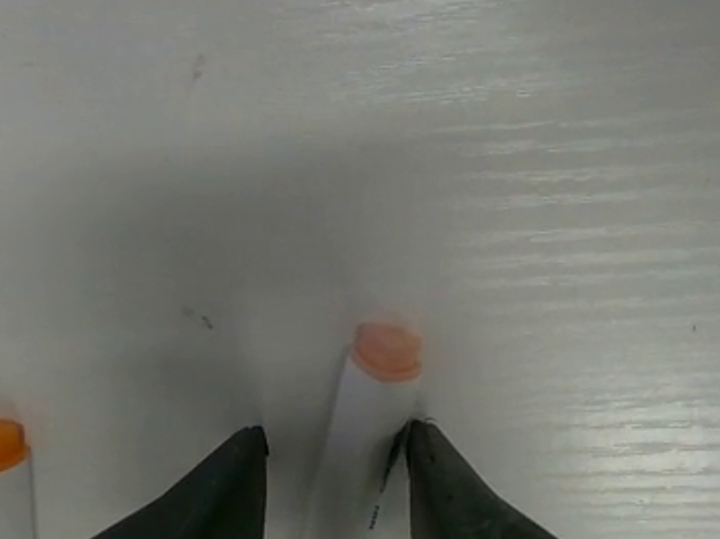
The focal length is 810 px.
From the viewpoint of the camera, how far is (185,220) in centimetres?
14.1

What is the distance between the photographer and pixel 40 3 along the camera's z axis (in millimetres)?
134

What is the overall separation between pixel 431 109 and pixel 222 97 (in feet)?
0.113

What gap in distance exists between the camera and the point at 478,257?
141mm

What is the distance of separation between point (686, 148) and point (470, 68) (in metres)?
0.038

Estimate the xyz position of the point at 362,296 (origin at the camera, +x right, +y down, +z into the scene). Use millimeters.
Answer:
(0, 5, 143)

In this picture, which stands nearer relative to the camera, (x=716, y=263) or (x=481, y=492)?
(x=481, y=492)

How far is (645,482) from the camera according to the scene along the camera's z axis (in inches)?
5.87

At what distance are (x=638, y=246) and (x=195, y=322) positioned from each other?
0.258ft

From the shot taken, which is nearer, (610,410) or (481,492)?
(481,492)

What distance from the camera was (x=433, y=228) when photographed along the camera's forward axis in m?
0.140

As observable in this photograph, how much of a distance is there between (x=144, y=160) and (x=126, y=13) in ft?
0.077

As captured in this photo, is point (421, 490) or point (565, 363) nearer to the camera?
point (421, 490)

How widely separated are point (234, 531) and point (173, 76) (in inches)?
2.95

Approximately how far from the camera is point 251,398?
5.80 inches

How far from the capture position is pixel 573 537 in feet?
0.498

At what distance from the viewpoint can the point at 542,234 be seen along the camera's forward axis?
14.0 cm

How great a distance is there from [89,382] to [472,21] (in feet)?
0.301

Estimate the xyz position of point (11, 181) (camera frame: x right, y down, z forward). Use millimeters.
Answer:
(-60, -15, 140)

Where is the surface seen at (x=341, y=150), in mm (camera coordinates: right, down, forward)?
(-3, -20, 138)

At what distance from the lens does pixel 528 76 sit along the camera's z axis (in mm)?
135
